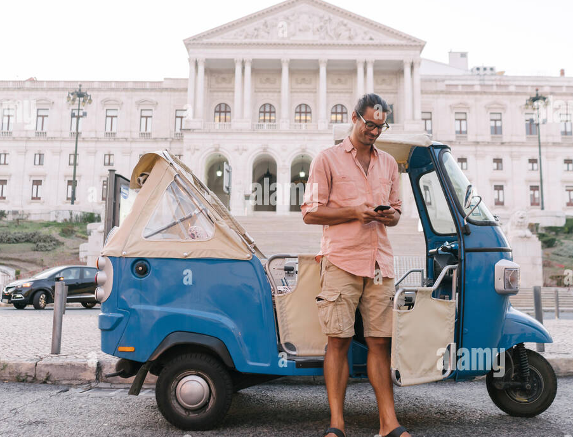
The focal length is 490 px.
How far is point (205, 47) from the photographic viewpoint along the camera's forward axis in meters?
46.2

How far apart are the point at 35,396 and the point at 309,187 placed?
3032 millimetres

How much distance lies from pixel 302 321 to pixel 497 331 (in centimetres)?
132

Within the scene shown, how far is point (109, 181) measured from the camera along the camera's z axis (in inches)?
176

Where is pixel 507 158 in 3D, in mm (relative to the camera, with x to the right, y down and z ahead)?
(23034, -6230, 51349)

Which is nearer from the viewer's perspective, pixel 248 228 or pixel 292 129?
pixel 248 228

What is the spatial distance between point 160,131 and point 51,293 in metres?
40.0

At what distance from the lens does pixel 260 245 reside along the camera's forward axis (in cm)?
2429

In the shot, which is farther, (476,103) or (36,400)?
(476,103)

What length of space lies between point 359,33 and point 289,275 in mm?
46663

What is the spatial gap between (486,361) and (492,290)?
0.48m

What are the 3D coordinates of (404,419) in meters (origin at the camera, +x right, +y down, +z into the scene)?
(0.84, 1.44, 3.50)

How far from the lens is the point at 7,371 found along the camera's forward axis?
4796 mm

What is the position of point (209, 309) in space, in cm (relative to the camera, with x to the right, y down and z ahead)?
(-51, 60, 325)

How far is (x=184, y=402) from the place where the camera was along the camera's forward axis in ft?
10.5

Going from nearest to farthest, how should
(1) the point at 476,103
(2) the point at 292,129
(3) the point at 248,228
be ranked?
(3) the point at 248,228, (2) the point at 292,129, (1) the point at 476,103

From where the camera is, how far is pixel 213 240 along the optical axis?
10.9ft

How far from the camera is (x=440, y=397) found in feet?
14.0

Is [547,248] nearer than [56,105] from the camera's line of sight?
Yes

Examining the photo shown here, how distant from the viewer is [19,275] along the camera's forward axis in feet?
72.9

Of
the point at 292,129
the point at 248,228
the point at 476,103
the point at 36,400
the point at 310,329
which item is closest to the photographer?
the point at 310,329

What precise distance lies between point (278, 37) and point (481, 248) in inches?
1836

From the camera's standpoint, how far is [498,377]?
3599 mm
